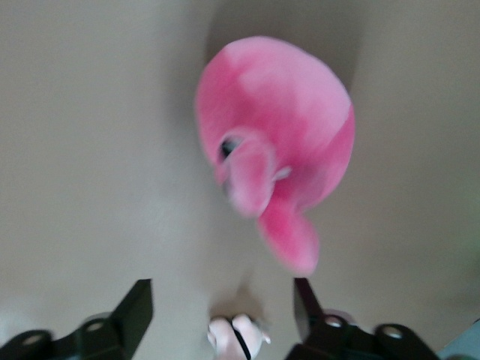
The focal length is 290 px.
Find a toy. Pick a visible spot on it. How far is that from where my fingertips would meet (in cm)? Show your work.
Where the fingertips would meet: at (222, 286), depth ≈ 16.4 cm
Toy: at (277, 143), depth ≈ 22.4 cm
Forward = object depth - fingertip depth = 22.4 - 16.4 = 6.0 cm
Right of the fingertips ≈ 3.9 cm
Down from the fingertips ≈ -8.9 cm
Straight-line distance = sqrt(forward^2 + right^2 + down^2) = sqrt(6.0^2 + 3.9^2 + (-8.9)^2) = 11.4 cm
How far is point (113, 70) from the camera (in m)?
0.310
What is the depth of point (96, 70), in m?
0.308
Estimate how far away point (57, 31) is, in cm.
28.3
